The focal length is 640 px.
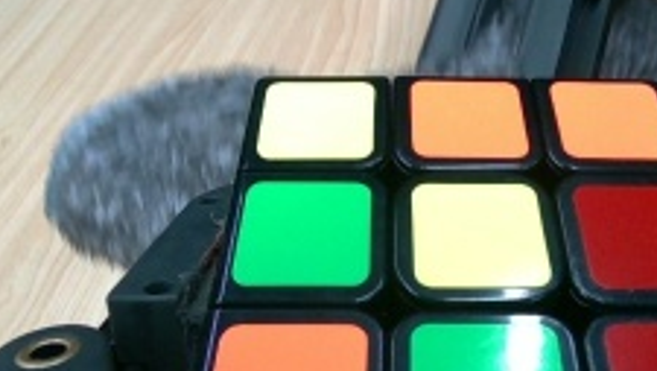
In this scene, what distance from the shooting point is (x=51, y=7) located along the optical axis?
1.574 ft

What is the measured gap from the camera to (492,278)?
7.2cm

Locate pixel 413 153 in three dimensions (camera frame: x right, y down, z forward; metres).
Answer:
(0.011, -0.004, 0.084)

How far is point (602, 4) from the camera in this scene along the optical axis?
0.122 m

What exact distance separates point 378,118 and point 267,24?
1.055 feet

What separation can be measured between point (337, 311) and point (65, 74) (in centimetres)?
38.4

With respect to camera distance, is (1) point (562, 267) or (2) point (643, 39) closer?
(1) point (562, 267)

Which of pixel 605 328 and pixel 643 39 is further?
pixel 643 39

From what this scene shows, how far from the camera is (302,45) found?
373mm

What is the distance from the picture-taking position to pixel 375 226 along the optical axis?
0.078 metres

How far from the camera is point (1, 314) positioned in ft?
0.936

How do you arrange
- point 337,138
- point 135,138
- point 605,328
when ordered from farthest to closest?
point 135,138
point 337,138
point 605,328

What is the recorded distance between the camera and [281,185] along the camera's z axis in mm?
82

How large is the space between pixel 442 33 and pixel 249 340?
0.267 feet

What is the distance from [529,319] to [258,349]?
0.099 feet

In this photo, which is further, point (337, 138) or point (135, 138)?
point (135, 138)

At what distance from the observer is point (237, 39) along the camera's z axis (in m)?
0.392

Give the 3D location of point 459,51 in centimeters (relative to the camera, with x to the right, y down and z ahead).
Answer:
(2.6, -2.6, 12.5)

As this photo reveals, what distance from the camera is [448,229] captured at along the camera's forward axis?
0.252ft

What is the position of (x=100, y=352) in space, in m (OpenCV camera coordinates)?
(-0.025, 0.019, 0.073)

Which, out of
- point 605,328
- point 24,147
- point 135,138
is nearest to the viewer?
point 605,328
